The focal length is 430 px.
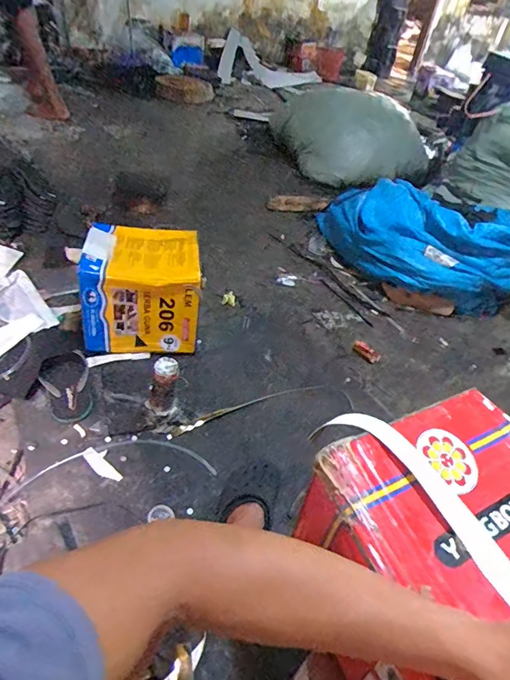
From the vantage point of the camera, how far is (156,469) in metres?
0.86

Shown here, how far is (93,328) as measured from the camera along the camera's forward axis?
3.158 ft

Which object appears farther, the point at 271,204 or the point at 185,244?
the point at 271,204

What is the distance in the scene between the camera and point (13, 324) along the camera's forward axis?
101.3 centimetres

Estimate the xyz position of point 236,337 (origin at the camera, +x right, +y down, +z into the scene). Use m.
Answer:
(-0.049, -0.006, 1.171)

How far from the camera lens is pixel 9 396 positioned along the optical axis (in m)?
0.92

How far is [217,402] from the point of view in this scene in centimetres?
106.4

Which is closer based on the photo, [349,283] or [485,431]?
[485,431]

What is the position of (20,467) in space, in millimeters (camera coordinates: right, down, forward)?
(-434, 235, 800)

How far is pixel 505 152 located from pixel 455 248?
55.5cm

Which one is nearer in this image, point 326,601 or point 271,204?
point 326,601

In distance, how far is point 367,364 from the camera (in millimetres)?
1148

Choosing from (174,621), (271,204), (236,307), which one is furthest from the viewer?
(271,204)

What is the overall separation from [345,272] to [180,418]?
32.19 inches

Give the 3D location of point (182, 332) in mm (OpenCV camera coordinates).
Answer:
(-169, -17, 1005)

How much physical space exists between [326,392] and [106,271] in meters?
0.57

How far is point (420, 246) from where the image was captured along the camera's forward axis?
129.3 cm

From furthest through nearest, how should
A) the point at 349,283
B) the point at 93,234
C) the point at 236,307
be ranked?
the point at 349,283, the point at 236,307, the point at 93,234

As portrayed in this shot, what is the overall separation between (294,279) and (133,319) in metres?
0.61

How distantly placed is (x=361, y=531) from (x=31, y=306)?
999 mm

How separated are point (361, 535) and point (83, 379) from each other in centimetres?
74.2

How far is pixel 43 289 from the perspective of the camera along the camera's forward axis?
1.13 metres

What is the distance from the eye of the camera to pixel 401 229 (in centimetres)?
132.0
